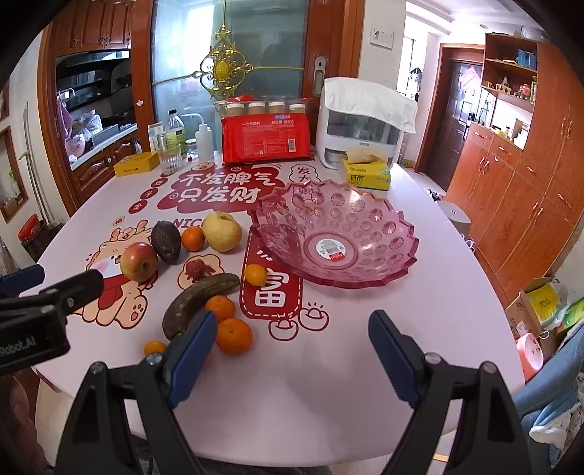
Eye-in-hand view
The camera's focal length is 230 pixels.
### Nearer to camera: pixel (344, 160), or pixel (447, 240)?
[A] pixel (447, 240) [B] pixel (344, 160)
[A] pixel (447, 240)

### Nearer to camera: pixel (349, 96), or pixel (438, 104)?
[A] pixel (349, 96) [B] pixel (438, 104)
[A] pixel (349, 96)

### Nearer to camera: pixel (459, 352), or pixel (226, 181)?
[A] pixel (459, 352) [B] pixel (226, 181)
[A] pixel (459, 352)

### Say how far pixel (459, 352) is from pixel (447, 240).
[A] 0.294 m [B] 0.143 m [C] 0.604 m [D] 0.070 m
[A] 0.294 m

